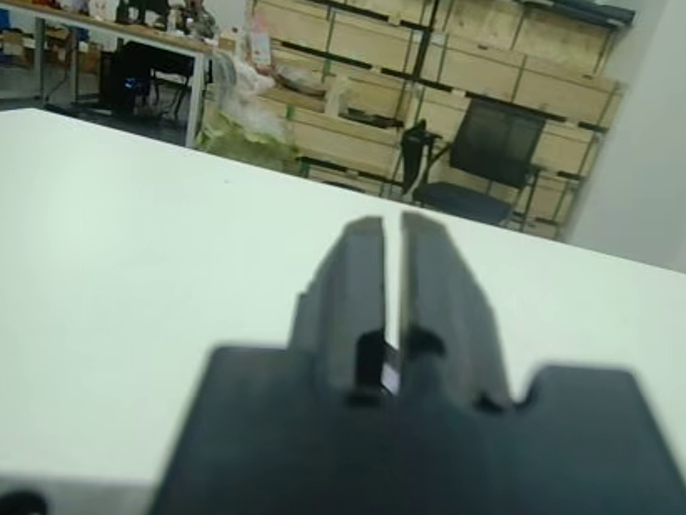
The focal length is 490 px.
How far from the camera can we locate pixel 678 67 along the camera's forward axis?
2.311 meters

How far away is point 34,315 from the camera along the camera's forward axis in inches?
10.96

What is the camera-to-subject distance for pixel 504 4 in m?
2.787

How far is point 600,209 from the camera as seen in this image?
263.2 cm

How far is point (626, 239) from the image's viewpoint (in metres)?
2.648

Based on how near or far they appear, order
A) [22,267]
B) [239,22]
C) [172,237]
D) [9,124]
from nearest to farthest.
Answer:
[22,267] < [172,237] < [9,124] < [239,22]

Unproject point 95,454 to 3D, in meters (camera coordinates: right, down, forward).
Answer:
(-0.097, 0.078, 0.202)

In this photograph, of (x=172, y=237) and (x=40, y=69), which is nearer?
(x=172, y=237)

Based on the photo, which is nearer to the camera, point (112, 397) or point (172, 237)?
point (112, 397)

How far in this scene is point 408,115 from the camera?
2.936m

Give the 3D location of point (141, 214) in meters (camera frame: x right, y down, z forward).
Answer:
(-0.173, -0.037, 0.444)

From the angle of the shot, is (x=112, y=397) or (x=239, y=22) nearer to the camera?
(x=112, y=397)

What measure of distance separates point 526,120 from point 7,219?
2496mm

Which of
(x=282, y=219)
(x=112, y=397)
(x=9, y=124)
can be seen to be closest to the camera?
(x=112, y=397)

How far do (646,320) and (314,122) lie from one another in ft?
8.288

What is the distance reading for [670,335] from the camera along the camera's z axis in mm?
442

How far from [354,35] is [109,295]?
2.955 meters

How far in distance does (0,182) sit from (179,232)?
0.157 metres

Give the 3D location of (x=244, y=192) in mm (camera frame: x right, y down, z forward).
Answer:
(-109, -72, 562)

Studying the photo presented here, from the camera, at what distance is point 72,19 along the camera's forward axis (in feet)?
9.887

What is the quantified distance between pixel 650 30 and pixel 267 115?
1.975m

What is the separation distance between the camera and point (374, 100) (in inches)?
120.19

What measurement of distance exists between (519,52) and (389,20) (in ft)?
2.549
